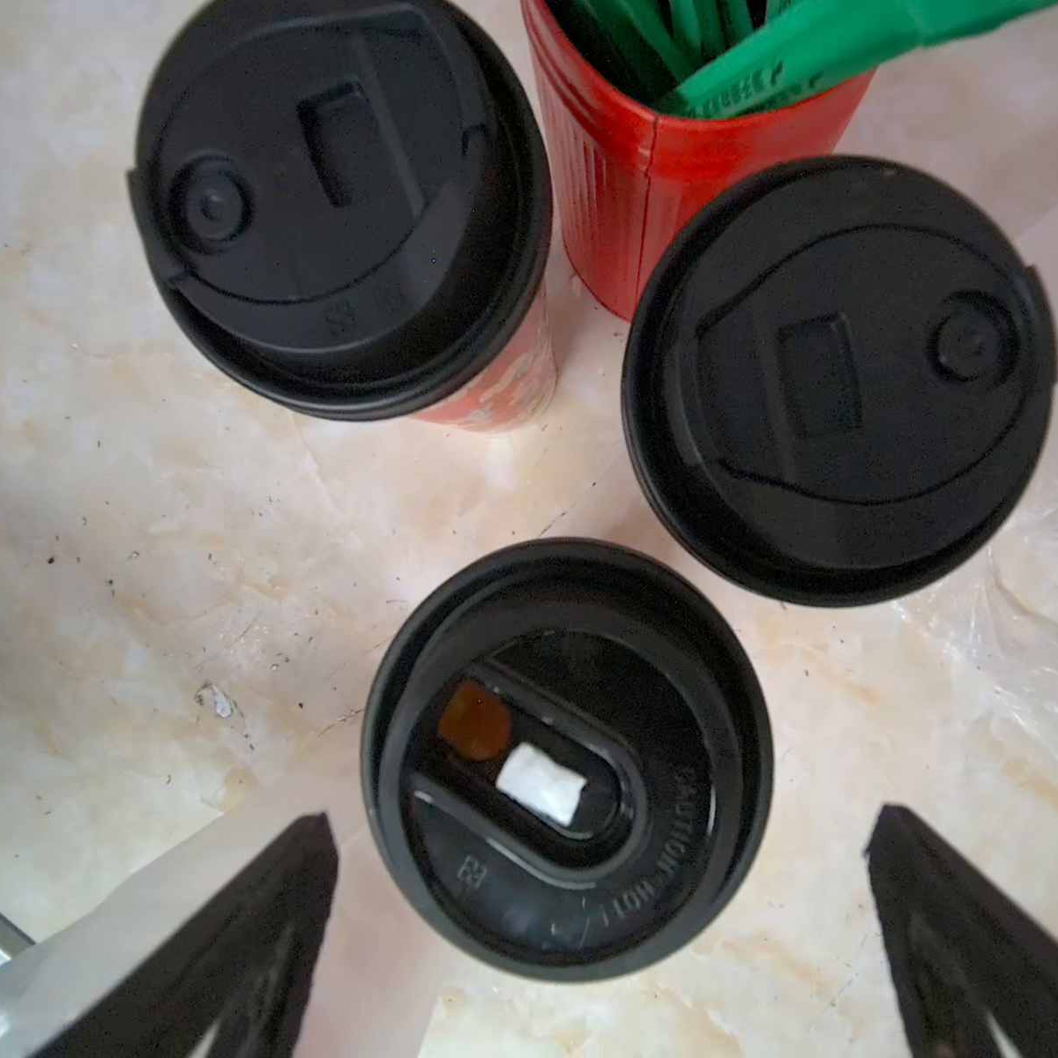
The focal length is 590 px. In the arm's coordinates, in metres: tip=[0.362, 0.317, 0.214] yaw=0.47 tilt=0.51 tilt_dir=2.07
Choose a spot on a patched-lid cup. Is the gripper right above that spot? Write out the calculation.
Patched-lid cup: at (565, 759)
Where the gripper would land: (594, 799)
Error right in the image ≈ -0.006 m
Error up in the image ≈ 0.008 m
Image right, in the arm's axes = (cos(yaw), sin(yaw)) = (cos(0.47), sin(0.47)) = (0.892, 0.453)
Image up, in the arm's axes = (-sin(yaw), cos(yaw)) = (-0.453, 0.892)
Move = error right · image right + error up · image up = -0.006 · (0.892, 0.453) + 0.008 · (-0.453, 0.892) = (-0.009, 0.004) m
Goal = tip + move = (0.362, 0.317) + (-0.009, 0.004) = (0.353, 0.321) m
Length of the move = √((-0.009)² + 0.004²) = 0.010 m
Lined up (within 0.02 m)? 0.010 < 0.02, so yes
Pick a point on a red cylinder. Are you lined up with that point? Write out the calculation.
Red cylinder: at (616, 182)
Where the gripper would land: (594, 799)
Error right in the image ≈ 0.004 m
Error up in the image ≈ 0.147 m
Image right, in the arm's axes = (cos(yaw), sin(yaw)) = (cos(0.47), sin(0.47)) = (0.892, 0.453)
Image up, in the arm's axes = (-sin(yaw), cos(yaw)) = (-0.453, 0.892)
Move = error right · image right + error up · image up = 0.004 · (0.892, 0.453) + 0.147 · (-0.453, 0.892) = (-0.063, 0.133) m
Goal = tip + move = (0.362, 0.317) + (-0.063, 0.133) = (0.299, 0.450) m
Length of the move = √((-0.063)² + 0.133²) = 0.147 m
Lined up (within 0.02 m)? 0.147 ≥ 0.02, so no
